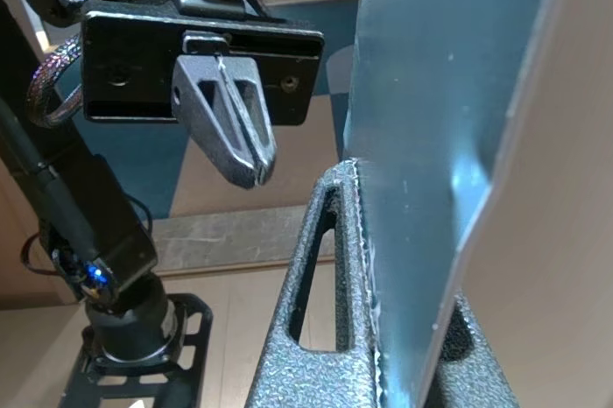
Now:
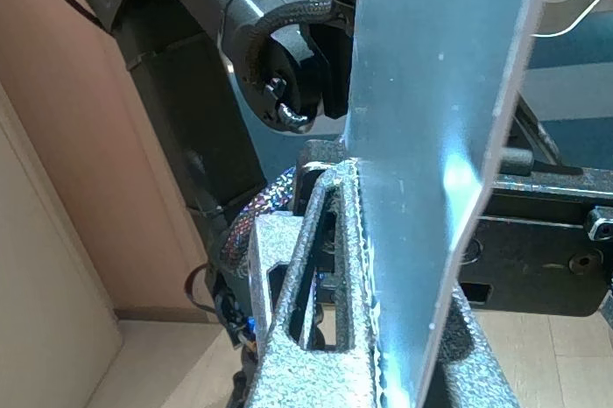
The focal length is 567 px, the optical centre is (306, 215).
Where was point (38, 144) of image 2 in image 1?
out of view
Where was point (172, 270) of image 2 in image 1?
[16, 255]
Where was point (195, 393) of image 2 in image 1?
[52, 373]
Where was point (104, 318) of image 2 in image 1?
out of view
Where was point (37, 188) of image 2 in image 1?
out of view
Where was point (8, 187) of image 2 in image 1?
out of view
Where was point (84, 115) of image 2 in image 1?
out of view
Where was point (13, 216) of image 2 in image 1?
out of view
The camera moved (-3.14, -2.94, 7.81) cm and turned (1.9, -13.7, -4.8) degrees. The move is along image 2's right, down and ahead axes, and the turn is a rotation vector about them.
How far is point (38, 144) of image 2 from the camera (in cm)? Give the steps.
In image 1: out of view, so can't triangulate
Depth by eye ≈ 100.2 cm
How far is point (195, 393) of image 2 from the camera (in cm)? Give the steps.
In image 1: (52, 373)
Lens distortion: small
Without the rotation = (52, 373) rotated by (-1.9, 13.7, 4.8) degrees = (188, 366)
Parallax in y = 366 - 393 = -27 px
Pixels from centre = 366 - 215 = 151 px
Depth = (focal length × move down - pixels from centre × move ahead) / parallax = (567 × (-2.94) - 151 × 7.81) / (-27) = (-1666.98 - 1179.31) / (-27) = -2846.29 / (-27) = 105.4 cm
